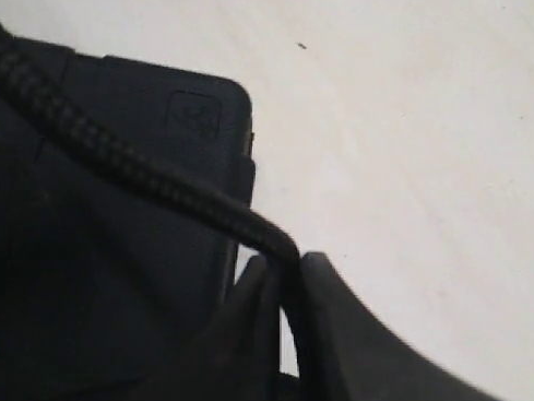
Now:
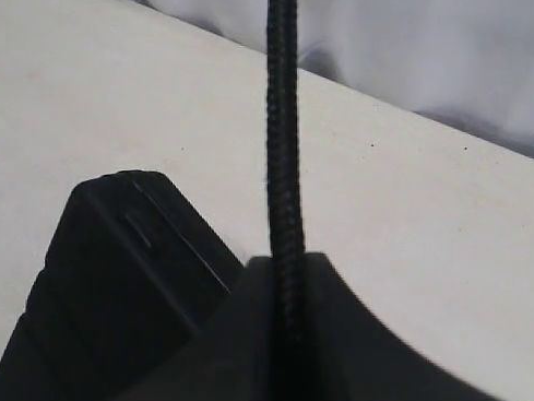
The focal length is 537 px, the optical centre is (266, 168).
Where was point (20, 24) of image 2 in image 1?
out of view
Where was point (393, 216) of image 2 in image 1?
[448, 70]
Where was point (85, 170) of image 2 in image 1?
out of view
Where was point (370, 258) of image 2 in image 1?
[405, 107]
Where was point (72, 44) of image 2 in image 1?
out of view
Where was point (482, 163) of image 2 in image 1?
out of view
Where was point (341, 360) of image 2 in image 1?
on the gripper
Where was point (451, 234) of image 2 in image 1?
[510, 117]
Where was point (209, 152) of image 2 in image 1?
out of view
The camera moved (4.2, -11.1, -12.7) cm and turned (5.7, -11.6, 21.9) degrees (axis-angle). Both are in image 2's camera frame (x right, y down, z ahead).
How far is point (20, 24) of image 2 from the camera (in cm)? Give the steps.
Same point in image 1: out of view, so can't triangulate
Depth by eye ≈ 57.4 cm
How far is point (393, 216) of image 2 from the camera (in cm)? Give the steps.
Same point in image 1: (448, 70)
Lens distortion: small
Without the rotation = (448, 70) rotated by (-5.7, 11.6, -21.9) degrees = (527, 31)
Disparity in y = 31 − 216 = -185 px
Pixels from centre = 31 − 168 = -137 px
Depth = (focal length × move down − pixels from centre × move ahead) / disparity = (537 × (-11.1) − (-137) × (-12.7)) / (-185) = (-5960.7 − 1739.9) / (-185) = -7700.6 / (-185) = 41.6 cm
